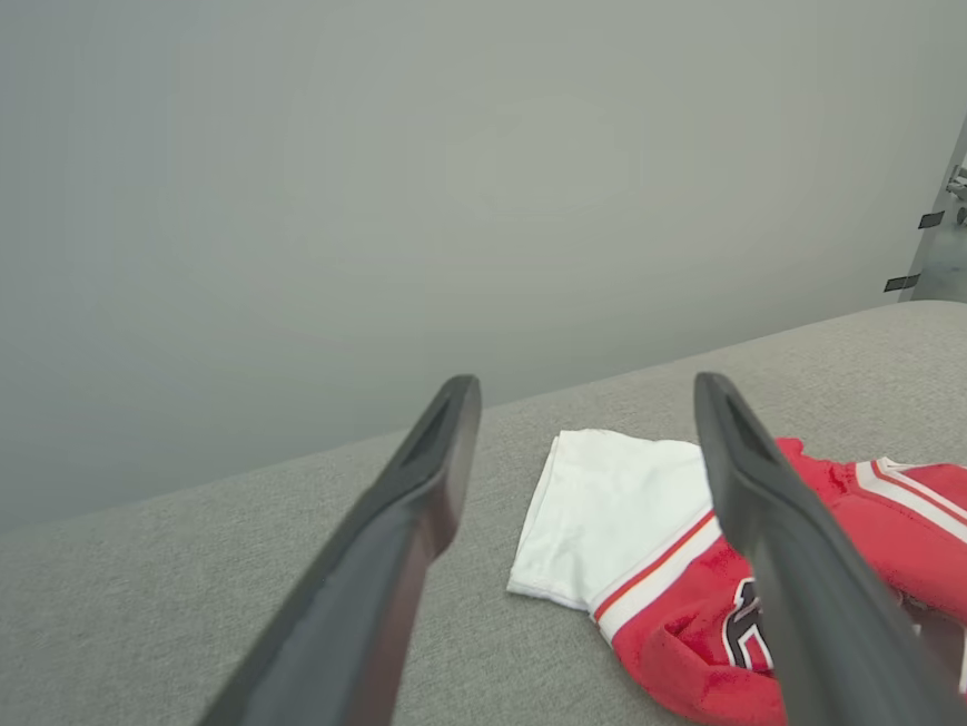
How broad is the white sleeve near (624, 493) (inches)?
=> 3.1
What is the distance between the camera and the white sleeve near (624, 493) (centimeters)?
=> 31.0
